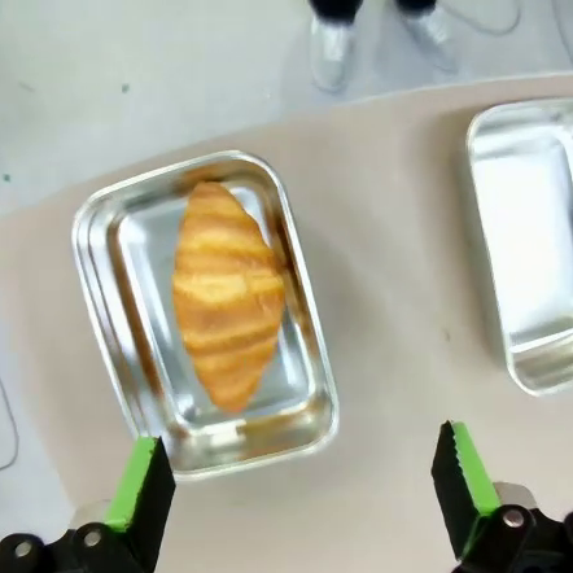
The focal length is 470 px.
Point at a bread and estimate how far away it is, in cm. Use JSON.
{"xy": [227, 293], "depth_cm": 26.9}
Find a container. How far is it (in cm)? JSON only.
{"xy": [101, 301], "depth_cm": 27.6}
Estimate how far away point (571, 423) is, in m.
0.33
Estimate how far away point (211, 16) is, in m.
1.09
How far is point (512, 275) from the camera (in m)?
0.30
